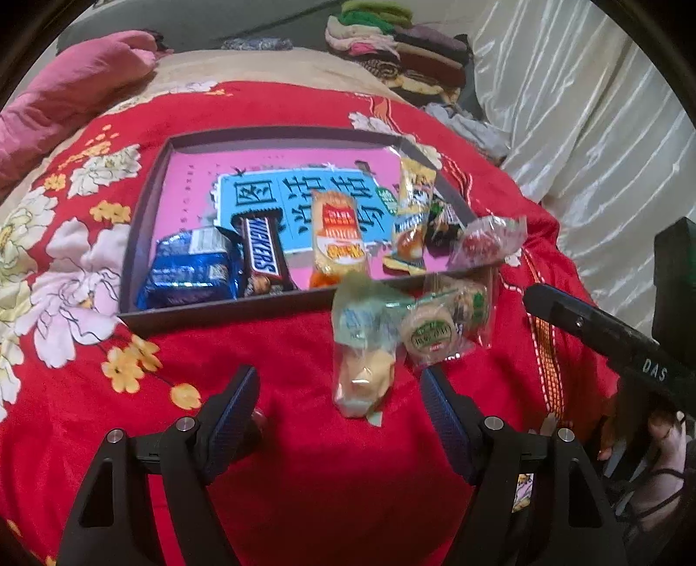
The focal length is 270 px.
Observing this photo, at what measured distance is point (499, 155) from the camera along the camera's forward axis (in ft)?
3.647

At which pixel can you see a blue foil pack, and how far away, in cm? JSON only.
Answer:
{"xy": [189, 271], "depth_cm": 14.2}

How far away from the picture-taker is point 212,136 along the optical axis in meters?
0.234

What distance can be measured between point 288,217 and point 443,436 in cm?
19.7

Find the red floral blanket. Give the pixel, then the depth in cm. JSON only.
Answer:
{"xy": [304, 456], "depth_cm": 13.1}

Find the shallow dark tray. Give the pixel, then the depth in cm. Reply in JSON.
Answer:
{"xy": [144, 243], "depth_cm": 15.7}

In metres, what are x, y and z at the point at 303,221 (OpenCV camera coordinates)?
(-0.033, -0.065, 0.218)

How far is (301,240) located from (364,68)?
1.551 meters

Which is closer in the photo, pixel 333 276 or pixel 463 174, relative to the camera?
pixel 333 276

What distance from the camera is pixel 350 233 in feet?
0.619

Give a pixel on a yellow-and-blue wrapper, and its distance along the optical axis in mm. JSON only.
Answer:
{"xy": [411, 222], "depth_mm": 206}

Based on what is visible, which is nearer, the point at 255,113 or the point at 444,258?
the point at 444,258

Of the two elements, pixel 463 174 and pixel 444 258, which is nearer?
pixel 444 258

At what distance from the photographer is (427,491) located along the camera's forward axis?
132mm

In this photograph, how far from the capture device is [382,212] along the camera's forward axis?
0.250 meters

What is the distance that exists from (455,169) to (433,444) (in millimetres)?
372

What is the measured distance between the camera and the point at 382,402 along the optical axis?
0.531 feet

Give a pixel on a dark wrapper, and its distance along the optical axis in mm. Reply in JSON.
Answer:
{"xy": [443, 222], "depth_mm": 223}

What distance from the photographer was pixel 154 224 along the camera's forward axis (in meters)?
0.178

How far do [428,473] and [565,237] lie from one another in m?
1.588

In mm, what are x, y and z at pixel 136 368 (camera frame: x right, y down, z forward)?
(-119, 41, 118)

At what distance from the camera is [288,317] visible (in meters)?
0.156

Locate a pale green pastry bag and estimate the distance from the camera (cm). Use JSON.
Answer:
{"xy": [363, 343], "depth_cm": 14.5}
